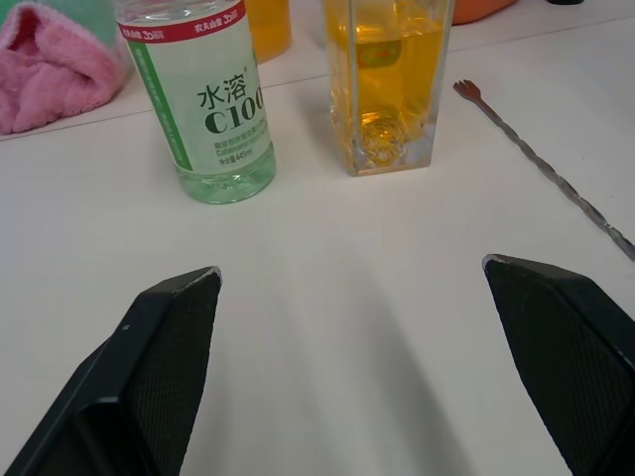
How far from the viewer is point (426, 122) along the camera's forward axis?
8.91 inches

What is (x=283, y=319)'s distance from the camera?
17.4cm

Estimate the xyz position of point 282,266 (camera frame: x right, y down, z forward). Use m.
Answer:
(-0.017, 0.015, 0.198)

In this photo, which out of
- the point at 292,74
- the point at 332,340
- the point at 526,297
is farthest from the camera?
the point at 292,74

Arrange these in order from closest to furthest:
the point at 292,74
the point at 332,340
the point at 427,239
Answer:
the point at 332,340
the point at 427,239
the point at 292,74

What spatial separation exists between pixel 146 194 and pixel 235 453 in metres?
0.17

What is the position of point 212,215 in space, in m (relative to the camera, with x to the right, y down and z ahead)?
(-0.062, -0.013, 0.231)

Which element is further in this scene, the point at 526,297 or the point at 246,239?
the point at 246,239

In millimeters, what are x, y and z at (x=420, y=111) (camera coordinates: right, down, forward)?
(59, -72, 221)

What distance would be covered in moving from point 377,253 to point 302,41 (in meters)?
0.31

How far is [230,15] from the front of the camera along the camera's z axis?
18.3 centimetres

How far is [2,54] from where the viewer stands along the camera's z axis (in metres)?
0.33

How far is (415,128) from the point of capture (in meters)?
0.23

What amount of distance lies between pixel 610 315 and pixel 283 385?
0.383 ft

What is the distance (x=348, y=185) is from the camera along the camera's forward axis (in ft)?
0.79

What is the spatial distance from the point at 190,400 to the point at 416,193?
0.18 m

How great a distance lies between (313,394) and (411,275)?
0.07 metres

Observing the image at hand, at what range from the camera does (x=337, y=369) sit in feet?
0.51

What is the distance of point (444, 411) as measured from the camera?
0.14 meters

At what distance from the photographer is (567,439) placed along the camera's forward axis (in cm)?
7.0

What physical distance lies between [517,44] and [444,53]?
223mm

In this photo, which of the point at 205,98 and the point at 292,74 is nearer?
the point at 205,98

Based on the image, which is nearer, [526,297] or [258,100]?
[526,297]
